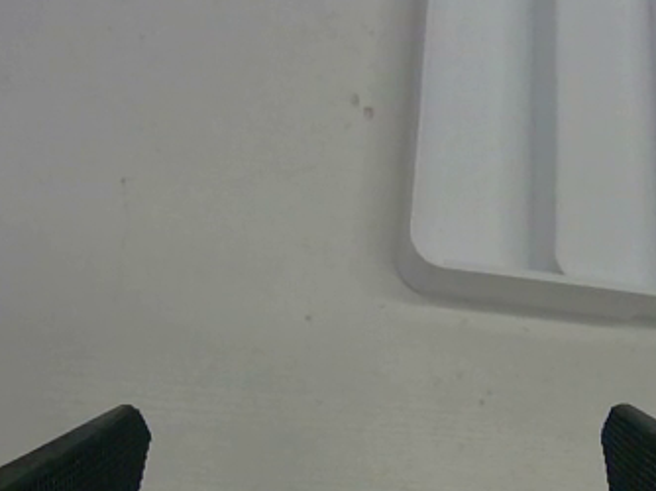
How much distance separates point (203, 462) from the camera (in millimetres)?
371

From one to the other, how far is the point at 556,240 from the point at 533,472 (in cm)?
12.7

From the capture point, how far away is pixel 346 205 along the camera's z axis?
432 millimetres

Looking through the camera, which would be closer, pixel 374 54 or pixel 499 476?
pixel 499 476

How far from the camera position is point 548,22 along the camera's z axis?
47.9 cm

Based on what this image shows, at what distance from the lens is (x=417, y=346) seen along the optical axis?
0.402 meters

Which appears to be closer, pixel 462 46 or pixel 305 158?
pixel 305 158

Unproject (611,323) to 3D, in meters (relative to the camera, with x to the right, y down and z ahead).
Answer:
(0.159, 0.043, 0.415)

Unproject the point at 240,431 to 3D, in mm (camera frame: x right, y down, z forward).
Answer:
(-43, 92, 378)

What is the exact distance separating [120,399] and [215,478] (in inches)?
2.37

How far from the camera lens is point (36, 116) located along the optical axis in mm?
439

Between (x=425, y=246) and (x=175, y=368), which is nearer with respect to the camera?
(x=175, y=368)

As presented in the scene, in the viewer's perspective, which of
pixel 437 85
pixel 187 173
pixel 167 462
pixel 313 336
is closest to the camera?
pixel 167 462

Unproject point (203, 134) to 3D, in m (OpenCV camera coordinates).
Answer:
(-0.068, -0.060, 0.442)

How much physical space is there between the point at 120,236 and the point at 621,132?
297mm

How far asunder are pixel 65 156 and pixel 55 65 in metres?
0.057

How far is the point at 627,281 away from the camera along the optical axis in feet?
1.379

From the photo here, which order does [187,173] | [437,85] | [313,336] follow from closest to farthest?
[313,336] < [187,173] < [437,85]

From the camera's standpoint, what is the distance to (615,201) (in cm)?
44.1

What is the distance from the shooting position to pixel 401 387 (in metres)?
0.392

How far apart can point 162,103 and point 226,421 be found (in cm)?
18.4

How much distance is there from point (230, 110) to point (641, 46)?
0.861 feet

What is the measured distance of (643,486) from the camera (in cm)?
11.5
